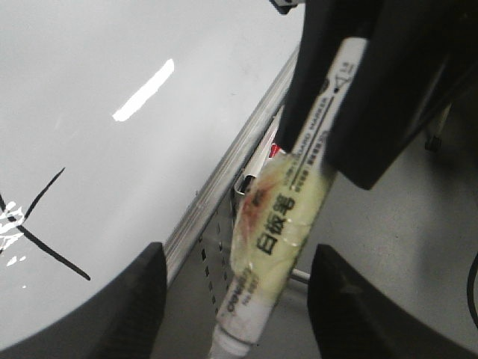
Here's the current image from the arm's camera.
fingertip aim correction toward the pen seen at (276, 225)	Right 1.2 cm / up 1.4 cm
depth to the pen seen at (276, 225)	11.4 cm
